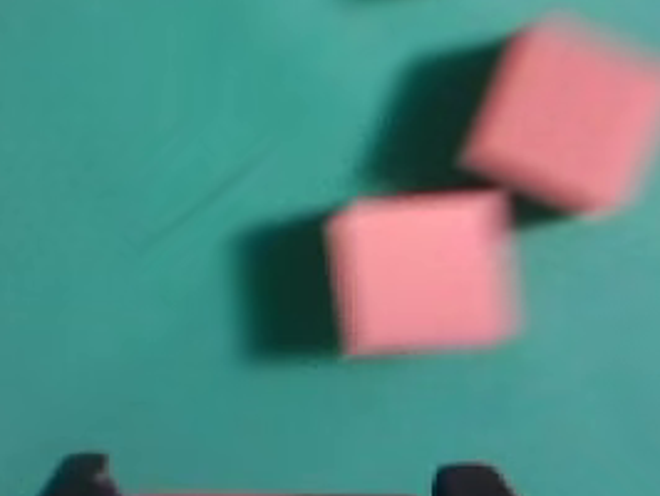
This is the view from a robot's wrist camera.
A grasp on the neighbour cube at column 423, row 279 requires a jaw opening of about 3.4 cm.
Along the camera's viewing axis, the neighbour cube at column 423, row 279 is 23.4 cm out.
